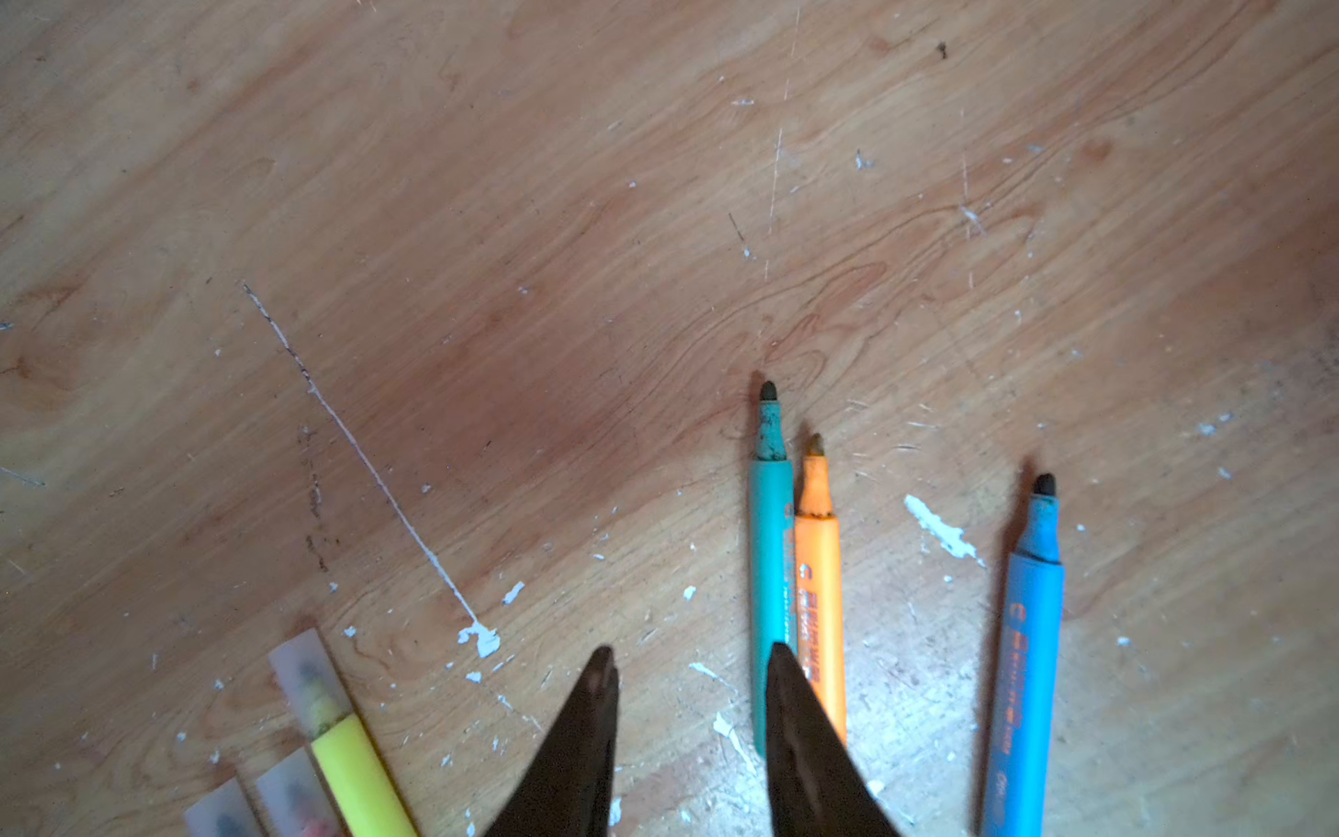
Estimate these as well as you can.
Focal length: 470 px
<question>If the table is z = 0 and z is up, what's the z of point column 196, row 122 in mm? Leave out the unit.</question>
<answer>0</answer>
